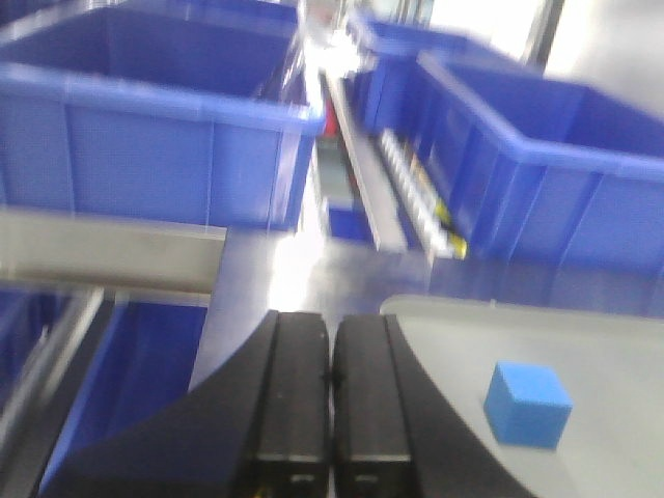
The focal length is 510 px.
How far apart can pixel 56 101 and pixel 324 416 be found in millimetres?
479

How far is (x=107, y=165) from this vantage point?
1.676 ft

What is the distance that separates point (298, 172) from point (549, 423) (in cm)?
33.0

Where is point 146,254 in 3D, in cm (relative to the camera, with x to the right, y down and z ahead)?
(-19.1, 3.3, 56.4)

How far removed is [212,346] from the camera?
0.360 metres

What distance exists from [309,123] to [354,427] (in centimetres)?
43.6

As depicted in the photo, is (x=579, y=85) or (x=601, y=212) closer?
(x=601, y=212)

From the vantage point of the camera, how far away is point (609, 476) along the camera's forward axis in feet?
0.982

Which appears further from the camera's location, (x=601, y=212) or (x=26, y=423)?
(x=26, y=423)

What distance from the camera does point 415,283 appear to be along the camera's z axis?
49.3 centimetres

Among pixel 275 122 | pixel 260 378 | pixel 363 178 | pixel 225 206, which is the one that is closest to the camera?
pixel 260 378

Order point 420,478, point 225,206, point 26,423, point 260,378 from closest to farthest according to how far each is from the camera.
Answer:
1. point 420,478
2. point 260,378
3. point 225,206
4. point 26,423

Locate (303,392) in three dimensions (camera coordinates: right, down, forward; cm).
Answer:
(-0.3, 2.9, 9.0)

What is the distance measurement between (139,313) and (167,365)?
0.148 meters

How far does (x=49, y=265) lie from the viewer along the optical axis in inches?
22.23

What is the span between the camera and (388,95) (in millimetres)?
949

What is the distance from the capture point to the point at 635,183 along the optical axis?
1.841 ft

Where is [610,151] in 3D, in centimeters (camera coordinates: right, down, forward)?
(46.9, -11.8, 84.9)

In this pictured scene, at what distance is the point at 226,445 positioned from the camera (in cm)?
6.7

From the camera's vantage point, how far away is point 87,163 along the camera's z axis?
509 millimetres

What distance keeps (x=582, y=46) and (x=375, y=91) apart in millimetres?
532

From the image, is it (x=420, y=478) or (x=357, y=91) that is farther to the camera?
(x=357, y=91)

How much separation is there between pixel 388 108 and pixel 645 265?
503 mm
